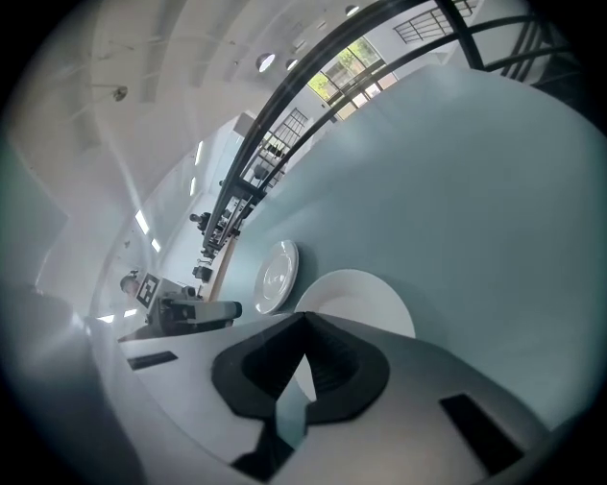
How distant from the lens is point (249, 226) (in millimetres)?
779

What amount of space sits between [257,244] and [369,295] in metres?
0.441

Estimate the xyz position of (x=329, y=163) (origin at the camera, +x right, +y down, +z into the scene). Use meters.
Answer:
(0.069, -0.207, 0.349)

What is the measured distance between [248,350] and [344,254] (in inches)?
6.19

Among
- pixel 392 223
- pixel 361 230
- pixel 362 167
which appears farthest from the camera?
pixel 362 167

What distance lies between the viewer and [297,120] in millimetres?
5181

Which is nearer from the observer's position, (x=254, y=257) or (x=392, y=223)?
(x=392, y=223)

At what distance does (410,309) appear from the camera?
0.337 feet

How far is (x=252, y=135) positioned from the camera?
60.6 centimetres

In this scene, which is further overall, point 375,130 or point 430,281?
point 375,130

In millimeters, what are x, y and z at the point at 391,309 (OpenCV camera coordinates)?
(76, 58, 108)

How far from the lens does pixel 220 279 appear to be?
1142mm

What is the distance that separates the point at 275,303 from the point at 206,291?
152.0cm

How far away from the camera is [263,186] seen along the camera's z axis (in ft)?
3.088

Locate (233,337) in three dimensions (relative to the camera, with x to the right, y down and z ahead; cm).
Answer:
(-4.1, 5.6, 7.1)

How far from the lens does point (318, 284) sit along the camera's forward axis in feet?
0.600

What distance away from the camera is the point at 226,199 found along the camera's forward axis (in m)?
1.067

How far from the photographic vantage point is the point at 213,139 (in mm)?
4413

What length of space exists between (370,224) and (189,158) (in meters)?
6.679

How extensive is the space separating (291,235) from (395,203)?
22.5cm

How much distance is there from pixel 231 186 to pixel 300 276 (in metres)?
0.967

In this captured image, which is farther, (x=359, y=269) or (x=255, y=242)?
(x=255, y=242)

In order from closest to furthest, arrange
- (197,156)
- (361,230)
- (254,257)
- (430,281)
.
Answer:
1. (430,281)
2. (361,230)
3. (254,257)
4. (197,156)
